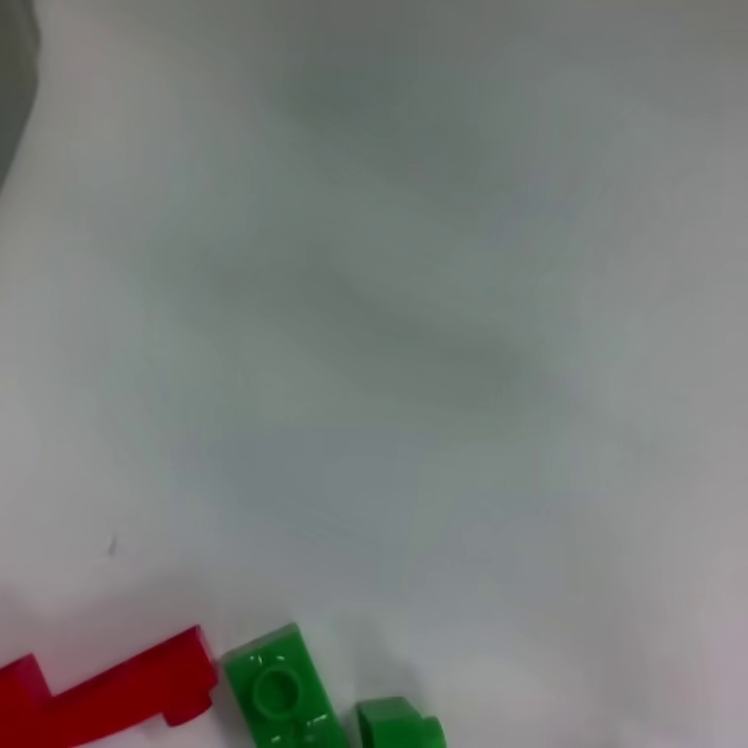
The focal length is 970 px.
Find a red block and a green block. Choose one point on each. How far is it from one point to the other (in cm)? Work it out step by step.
Red block: at (7, 708), depth ≈ 17.4 cm
Green block: at (270, 674), depth ≈ 18.2 cm
Offset in the image plane ≈ 4.7 cm
Depth offset = 18.2 - 17.4 = 0.8 cm
Straight-line distance = sqrt(offset in the image plane^2 + depth offset^2) = sqrt(4.7^2 + 0.8^2) = 4.8 cm
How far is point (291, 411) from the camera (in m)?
0.20
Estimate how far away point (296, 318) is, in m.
0.20
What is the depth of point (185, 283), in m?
0.20
